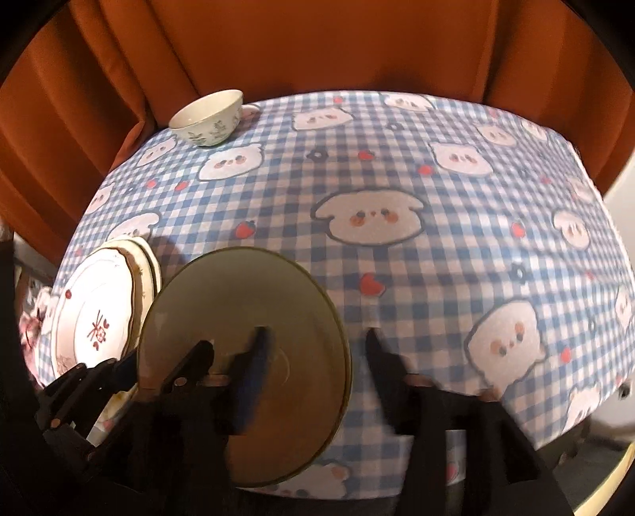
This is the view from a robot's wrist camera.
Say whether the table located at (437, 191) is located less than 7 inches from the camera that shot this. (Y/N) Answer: N
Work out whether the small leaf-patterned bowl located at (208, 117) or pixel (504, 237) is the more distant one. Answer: the small leaf-patterned bowl located at (208, 117)
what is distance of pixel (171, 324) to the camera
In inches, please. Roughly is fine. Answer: 5 inches
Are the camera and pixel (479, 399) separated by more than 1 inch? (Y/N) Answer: Y
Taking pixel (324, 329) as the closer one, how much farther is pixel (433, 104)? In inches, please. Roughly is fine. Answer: 10 inches
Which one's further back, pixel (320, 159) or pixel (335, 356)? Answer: pixel (320, 159)
